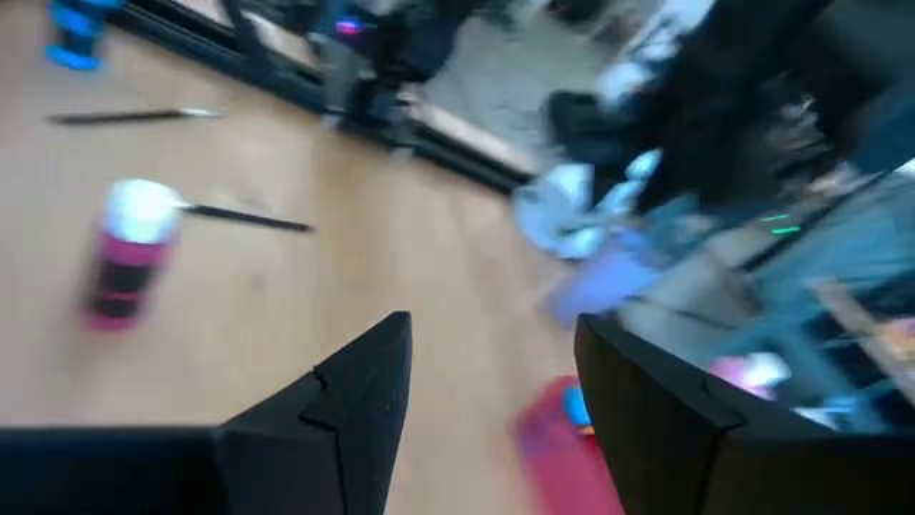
what's the forward distance to the pink bottle @ column 145, row 205 from the fingertips along the gripper's axis
A rough figure will do.
Answer:
Roughly 13 centimeters ahead of the tips.
To get my fingers lined up with the pink bottle @ column 145, row 205, which way and how far do I move sideways? A rough figure will do.
Answer:
17 centimeters left, approximately.
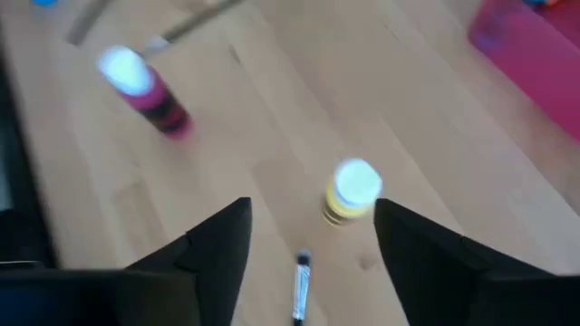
what's the forward distance to the bottle @ column 138, row 82 from the fingertips along the gripper's axis
A rough figure will do.
Answer:
Roughly 12 centimeters ahead of the tips.
To get my fingers lined up with the bottle @ column 138, row 82, which way and how far do I move sideways? A rough figure will do.
Answer:
12 centimeters left, approximately.
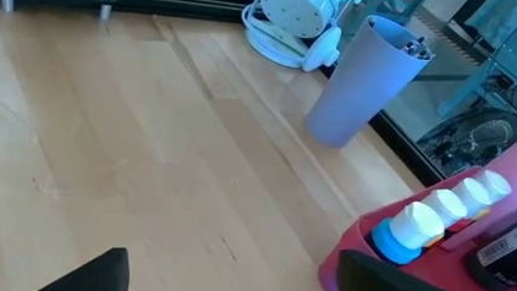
what's the forward distance to the white cap @ column 417, row 224 from the fingertips along the gripper's axis
A rough figure will do.
Answer:
Roughly 14 centimeters ahead of the tips.
To get my fingers lined up with the white cap @ column 417, row 224, which way and how far do I move sideways? A rough figure will do.
Answer:
13 centimeters right, approximately.
